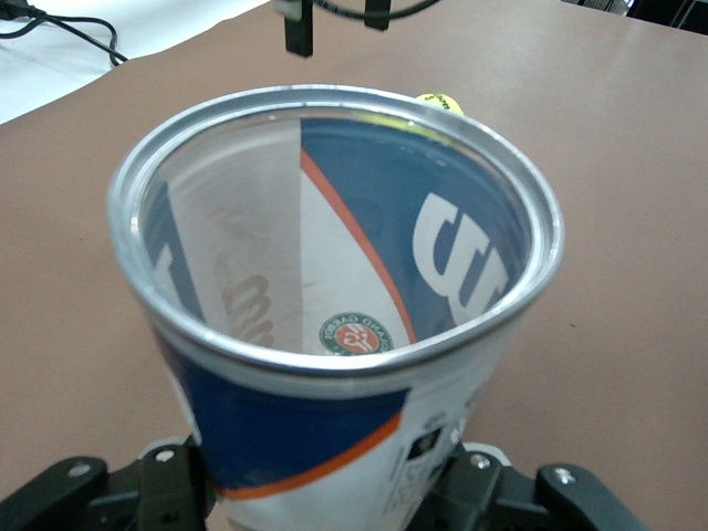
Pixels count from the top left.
(1) Using the camera on my hand, how far up or down is the can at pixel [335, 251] from where I point?
A. down 6.9 cm
B. up 6.9 cm
Solution: B
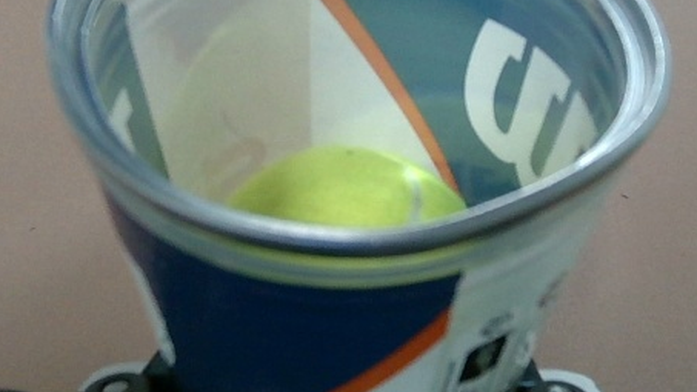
(2) Using the camera on my hand, how far up or down is the tennis ball from where I point?
A. up 4.6 cm
B. down 4.6 cm
Solution: A
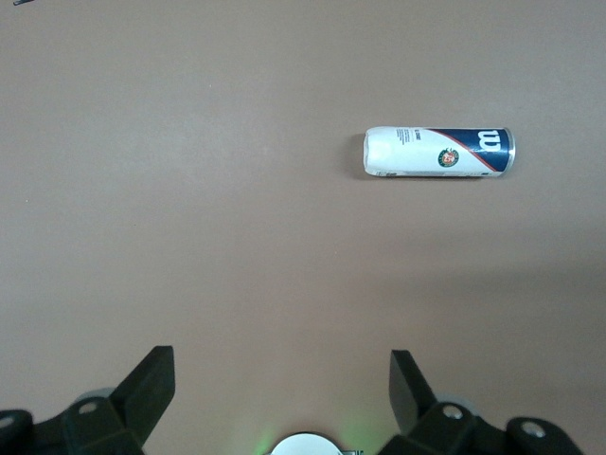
(3) Using the camera on my hand, how far up or down is the can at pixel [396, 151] from where I point?
A. down 14.7 cm
B. up 14.7 cm
Solution: B
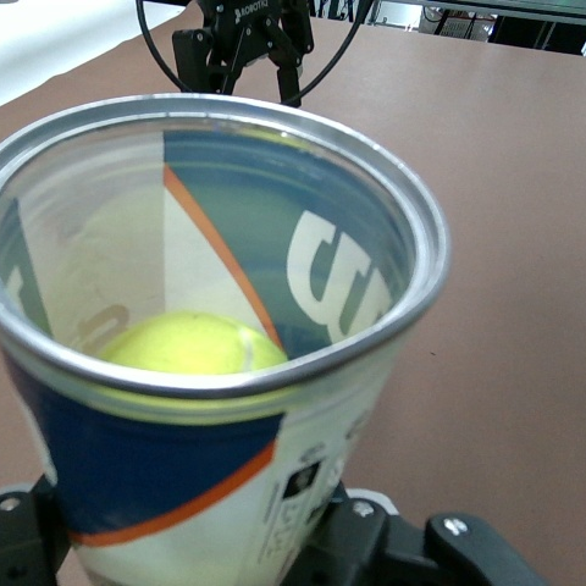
(4) Using the camera on my hand, how far up or down is the tennis ball from where I point?
A. down 4.8 cm
B. up 4.8 cm
Solution: B
